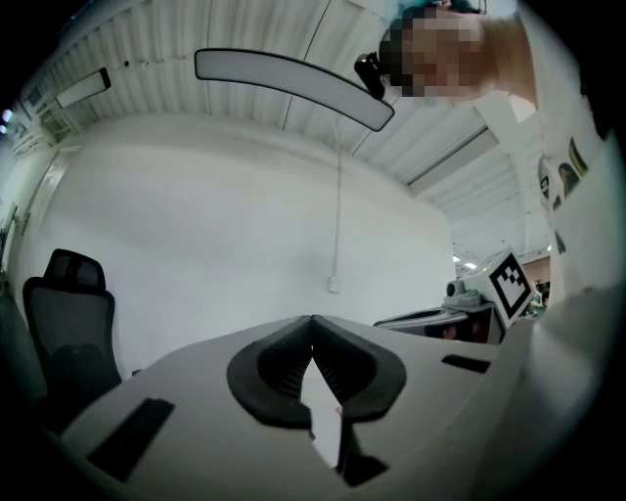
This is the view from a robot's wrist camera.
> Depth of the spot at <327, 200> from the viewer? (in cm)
99.7 centimetres
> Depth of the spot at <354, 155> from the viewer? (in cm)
124.0 centimetres
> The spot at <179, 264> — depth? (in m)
0.605 metres
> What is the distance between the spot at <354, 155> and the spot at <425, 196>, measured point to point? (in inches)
37.5 inches
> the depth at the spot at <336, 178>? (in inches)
42.7 inches
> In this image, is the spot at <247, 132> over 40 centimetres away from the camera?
yes
